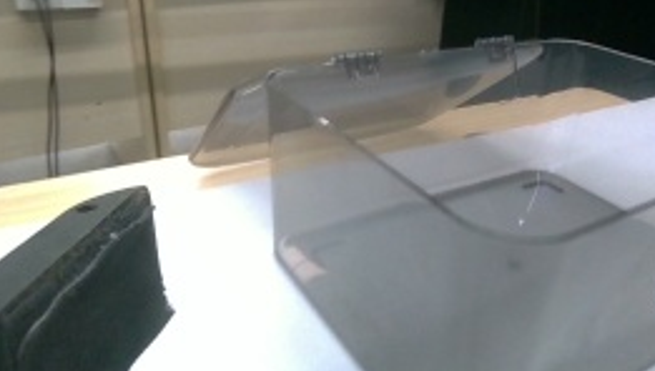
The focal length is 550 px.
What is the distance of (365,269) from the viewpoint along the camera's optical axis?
0.205 m

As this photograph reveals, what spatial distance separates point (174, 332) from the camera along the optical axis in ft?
0.803

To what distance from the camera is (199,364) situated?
0.229 metres

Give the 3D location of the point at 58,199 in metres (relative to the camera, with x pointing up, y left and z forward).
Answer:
(-0.009, 0.183, 0.382)

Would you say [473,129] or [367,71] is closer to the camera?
[367,71]

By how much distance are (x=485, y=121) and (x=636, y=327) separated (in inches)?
7.25

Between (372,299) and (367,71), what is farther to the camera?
(367,71)

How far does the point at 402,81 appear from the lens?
31.1cm

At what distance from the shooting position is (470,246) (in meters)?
0.149

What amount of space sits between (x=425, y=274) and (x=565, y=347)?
0.057m

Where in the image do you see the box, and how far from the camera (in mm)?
(550,249), 148 mm

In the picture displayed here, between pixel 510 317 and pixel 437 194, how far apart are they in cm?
20.7

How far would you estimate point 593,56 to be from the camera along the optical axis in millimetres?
344

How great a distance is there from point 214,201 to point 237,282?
3.19 inches

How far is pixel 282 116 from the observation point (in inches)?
9.59

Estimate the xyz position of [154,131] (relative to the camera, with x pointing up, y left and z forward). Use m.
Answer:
(0.144, 0.457, 1.469)

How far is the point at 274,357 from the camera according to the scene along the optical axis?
0.765ft

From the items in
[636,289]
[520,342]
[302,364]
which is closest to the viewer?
[520,342]
